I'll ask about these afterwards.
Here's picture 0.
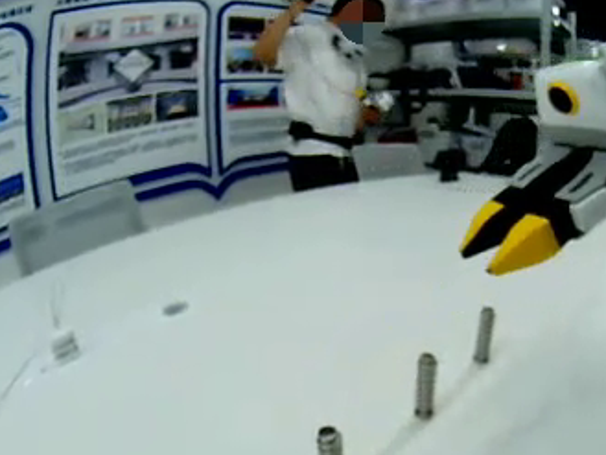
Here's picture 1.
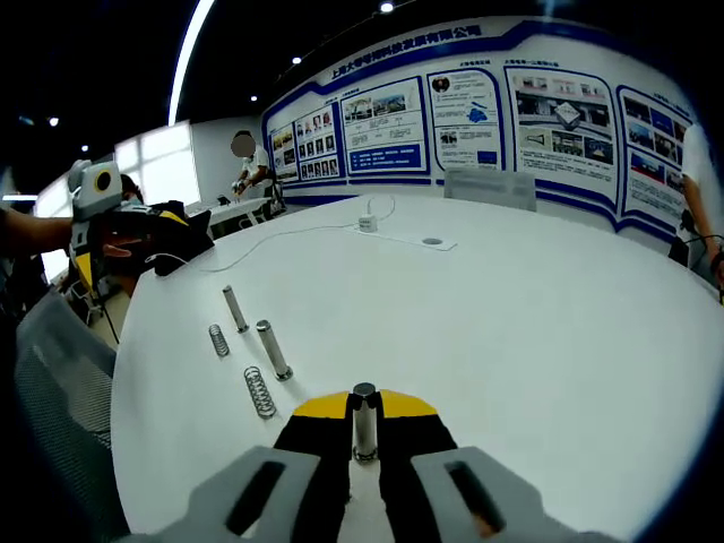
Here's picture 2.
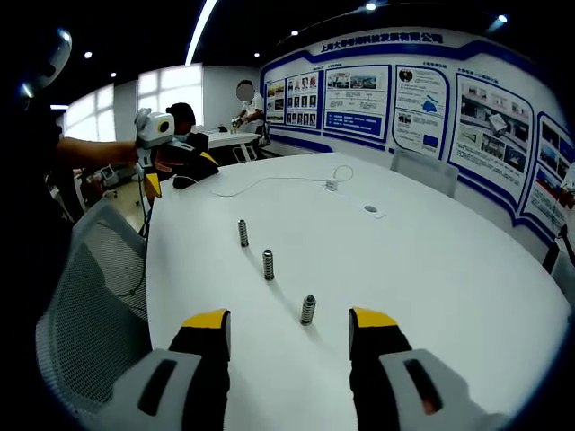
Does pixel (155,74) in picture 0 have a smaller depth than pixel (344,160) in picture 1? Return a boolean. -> true
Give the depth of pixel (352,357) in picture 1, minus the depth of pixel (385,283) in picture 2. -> -0.09 m
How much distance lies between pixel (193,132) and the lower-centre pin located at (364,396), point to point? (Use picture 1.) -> about 5.06 m
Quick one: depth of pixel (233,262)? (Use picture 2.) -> about 0.33 m
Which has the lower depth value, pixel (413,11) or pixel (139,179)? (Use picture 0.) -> pixel (139,179)
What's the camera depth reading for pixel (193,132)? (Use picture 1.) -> about 2.87 m
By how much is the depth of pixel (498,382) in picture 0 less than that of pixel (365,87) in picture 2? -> 1.58 m
